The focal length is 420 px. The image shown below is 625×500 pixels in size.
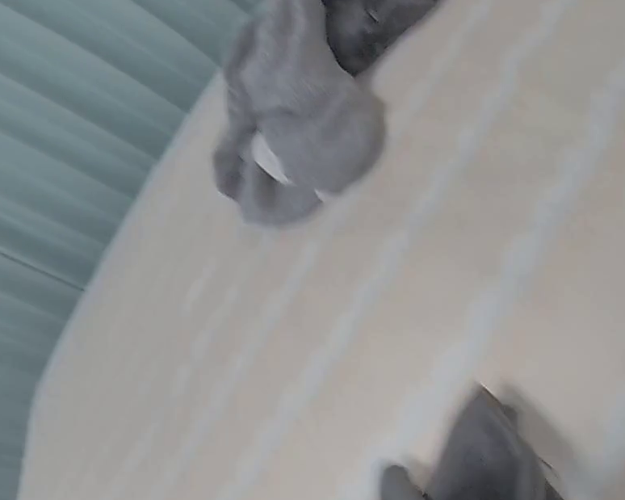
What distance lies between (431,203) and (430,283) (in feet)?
0.176

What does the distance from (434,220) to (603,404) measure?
13.5 centimetres

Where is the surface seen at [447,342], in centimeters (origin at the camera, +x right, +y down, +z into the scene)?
(6.4, 4.2, 18.9)

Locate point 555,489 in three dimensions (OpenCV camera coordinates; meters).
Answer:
(0.088, 0.081, 0.120)

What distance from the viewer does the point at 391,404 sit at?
0.194 m

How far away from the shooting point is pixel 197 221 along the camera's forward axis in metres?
0.569

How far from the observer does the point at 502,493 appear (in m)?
0.113

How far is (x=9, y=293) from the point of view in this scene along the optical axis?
4.619 feet

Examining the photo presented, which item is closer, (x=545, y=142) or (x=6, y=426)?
(x=545, y=142)

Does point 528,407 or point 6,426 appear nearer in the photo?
point 528,407

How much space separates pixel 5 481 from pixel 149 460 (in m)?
2.142

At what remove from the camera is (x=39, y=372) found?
156.3cm

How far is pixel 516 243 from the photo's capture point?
187 mm

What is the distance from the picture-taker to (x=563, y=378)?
0.462ft

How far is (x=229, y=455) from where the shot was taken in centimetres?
26.7

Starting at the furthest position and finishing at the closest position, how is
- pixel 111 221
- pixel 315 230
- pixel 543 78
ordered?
pixel 111 221 > pixel 315 230 > pixel 543 78

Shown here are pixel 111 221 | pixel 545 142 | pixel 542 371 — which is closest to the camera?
pixel 542 371

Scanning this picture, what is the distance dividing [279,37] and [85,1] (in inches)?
50.33

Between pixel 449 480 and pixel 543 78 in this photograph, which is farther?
pixel 543 78

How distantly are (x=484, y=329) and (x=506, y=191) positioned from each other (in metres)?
0.076

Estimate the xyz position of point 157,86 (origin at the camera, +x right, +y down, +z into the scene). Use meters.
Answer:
(-0.525, -0.576, 1.379)

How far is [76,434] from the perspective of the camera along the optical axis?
1.980 feet

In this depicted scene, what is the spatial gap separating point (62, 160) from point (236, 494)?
145.7 centimetres
